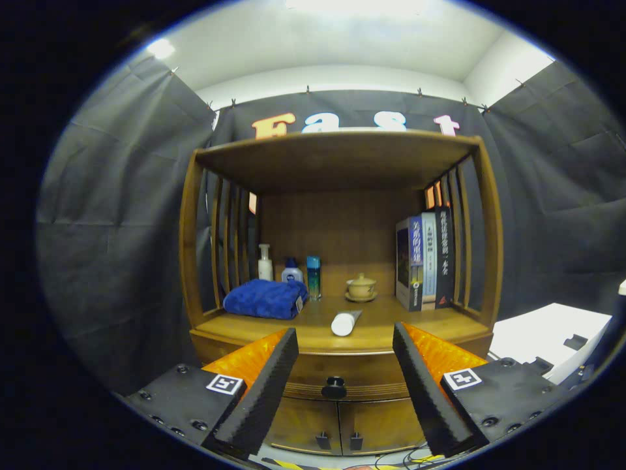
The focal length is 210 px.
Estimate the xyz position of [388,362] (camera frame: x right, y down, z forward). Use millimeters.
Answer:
(107, 227, 250)

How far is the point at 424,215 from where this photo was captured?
1.323 ft

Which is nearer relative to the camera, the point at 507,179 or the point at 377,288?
the point at 377,288

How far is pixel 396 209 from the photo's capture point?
24.37 inches

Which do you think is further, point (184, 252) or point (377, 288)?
point (377, 288)

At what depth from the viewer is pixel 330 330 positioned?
13.84 inches

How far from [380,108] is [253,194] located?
1.08m

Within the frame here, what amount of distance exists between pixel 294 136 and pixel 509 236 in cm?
127.5

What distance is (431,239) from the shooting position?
1.306ft

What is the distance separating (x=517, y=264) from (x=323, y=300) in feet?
3.85

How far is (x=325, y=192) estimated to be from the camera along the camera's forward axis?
26.53 inches

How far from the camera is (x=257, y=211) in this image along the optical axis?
0.70 meters

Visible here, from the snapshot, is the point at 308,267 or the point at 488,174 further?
the point at 308,267

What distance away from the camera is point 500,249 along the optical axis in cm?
23.1

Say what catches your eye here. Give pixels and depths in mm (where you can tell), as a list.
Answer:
- white tube (344, 323): 327 mm
- white table (547, 335)
- shelf (338, 156)
- closed drawer (312, 375): 267 mm
- saucer (361, 297): 531 mm
- folded blue towel (265, 298): 439 mm

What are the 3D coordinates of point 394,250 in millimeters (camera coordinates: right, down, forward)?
(250, 57, 612)

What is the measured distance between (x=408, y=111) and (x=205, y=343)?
1.59m

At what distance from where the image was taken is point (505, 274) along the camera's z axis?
80.1 cm
